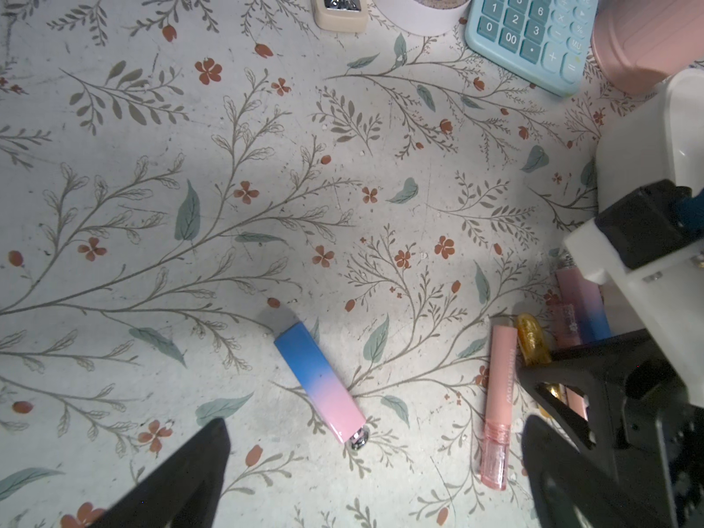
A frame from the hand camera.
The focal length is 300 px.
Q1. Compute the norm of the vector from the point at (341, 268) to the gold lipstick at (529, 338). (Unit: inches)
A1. Around 5.8 inches

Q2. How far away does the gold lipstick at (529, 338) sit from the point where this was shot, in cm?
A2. Around 21.0 centimetres

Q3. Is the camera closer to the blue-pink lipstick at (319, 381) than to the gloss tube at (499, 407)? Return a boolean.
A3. True

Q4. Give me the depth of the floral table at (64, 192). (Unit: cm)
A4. Around 17.6 centimetres

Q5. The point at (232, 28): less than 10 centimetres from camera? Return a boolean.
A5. False

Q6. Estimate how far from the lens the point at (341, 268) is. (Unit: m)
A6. Around 0.203 metres

